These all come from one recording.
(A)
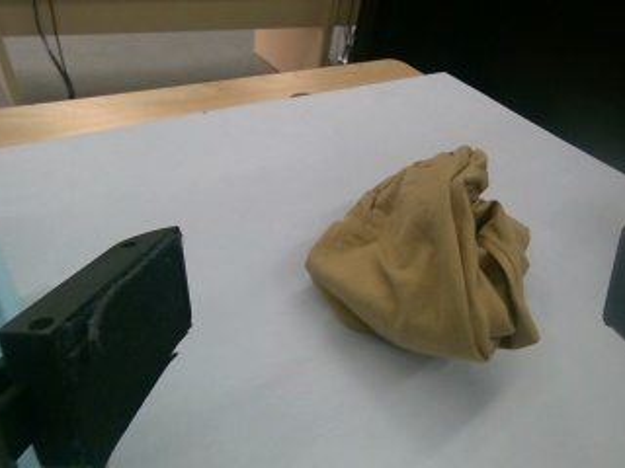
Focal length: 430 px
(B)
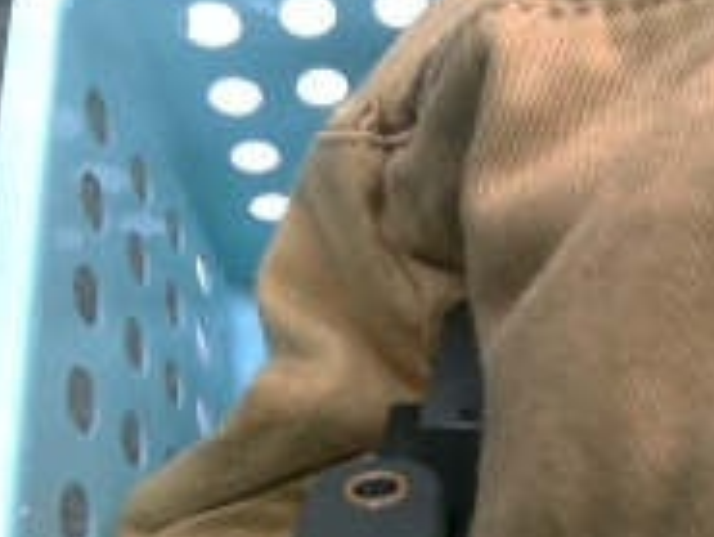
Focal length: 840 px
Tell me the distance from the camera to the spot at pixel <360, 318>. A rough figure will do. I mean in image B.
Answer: Approximately 0.12 meters.
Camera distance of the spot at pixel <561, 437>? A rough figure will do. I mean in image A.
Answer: Roughly 0.24 meters from the viewpoint.
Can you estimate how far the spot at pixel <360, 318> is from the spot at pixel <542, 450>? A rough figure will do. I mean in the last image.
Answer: roughly 0.05 meters
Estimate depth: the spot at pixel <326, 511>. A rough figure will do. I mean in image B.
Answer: Around 0.08 meters.
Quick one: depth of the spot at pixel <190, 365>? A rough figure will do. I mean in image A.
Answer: Close to 0.24 meters.
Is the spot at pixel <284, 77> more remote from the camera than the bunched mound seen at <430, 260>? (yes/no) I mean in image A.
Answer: Yes
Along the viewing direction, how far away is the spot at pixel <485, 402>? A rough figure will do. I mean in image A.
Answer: I'd estimate 0.25 meters.
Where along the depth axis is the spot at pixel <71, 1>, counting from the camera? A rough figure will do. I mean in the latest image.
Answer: That's 0.13 meters.
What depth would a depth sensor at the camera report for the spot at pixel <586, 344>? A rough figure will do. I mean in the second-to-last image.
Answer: Maybe 0.29 meters.
